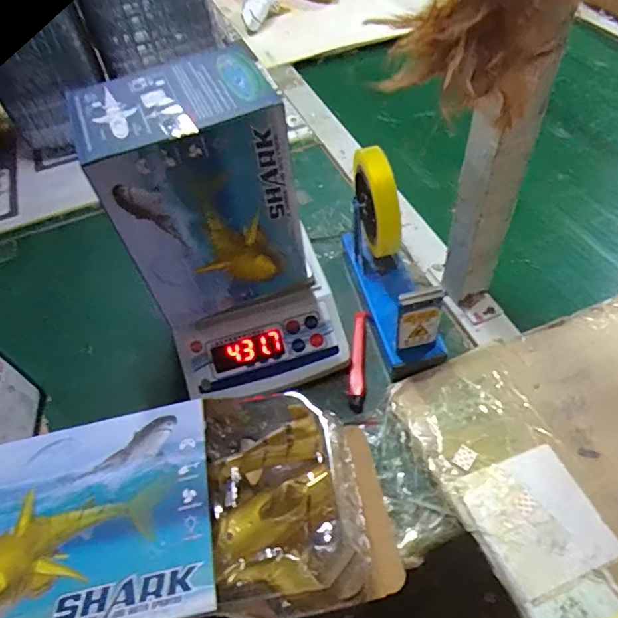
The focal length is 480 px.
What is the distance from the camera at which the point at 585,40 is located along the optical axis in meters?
0.935

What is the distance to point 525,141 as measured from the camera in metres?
0.408

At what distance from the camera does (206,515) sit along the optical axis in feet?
1.112

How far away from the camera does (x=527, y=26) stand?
285 mm

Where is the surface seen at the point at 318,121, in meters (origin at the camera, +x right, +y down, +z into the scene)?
(0.016, -0.310, 0.804)

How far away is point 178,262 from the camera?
432mm

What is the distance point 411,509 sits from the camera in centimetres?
43.2

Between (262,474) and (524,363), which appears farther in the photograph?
(524,363)

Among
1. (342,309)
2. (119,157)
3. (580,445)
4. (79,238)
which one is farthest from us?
(79,238)

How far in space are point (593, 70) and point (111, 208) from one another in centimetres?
90.6

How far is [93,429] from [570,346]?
471mm

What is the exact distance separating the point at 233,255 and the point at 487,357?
28.4 cm

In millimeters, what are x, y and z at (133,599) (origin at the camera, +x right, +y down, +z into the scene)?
(-114, 189, 314)

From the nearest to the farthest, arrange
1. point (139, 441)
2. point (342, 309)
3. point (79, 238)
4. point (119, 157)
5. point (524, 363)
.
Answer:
point (119, 157) < point (139, 441) < point (524, 363) < point (342, 309) < point (79, 238)

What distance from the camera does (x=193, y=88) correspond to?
1.216 ft

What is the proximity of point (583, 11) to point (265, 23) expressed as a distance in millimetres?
656

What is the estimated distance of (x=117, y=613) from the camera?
0.310 m

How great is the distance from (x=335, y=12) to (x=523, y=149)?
853 millimetres

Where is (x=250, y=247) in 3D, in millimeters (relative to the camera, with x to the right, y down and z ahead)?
(-54, -57, 448)

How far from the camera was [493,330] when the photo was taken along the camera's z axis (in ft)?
1.763

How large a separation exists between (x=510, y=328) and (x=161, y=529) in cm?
40.5

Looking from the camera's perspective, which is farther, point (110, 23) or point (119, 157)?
point (110, 23)
